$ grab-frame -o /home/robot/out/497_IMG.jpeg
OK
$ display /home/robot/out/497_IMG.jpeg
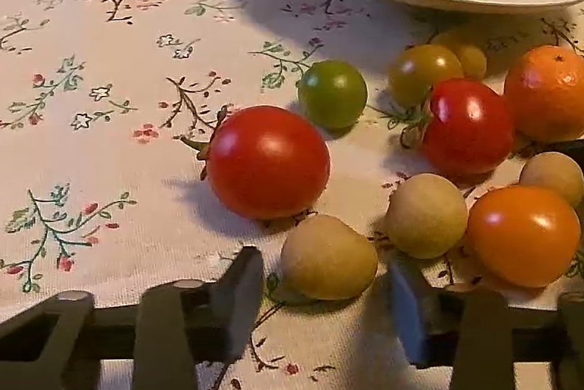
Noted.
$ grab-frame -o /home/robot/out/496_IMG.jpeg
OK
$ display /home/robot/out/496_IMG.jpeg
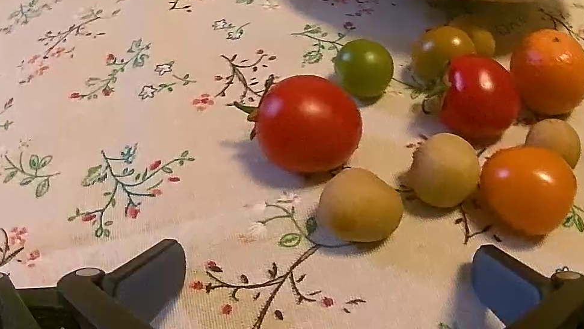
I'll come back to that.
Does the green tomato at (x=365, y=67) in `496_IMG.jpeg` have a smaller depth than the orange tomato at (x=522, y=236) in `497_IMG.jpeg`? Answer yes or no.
No
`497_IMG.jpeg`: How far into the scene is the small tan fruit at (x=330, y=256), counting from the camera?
14.7 cm
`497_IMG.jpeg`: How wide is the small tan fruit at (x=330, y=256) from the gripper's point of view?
2.9 cm
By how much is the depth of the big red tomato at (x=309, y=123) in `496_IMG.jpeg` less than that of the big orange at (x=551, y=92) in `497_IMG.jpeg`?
3.1 cm
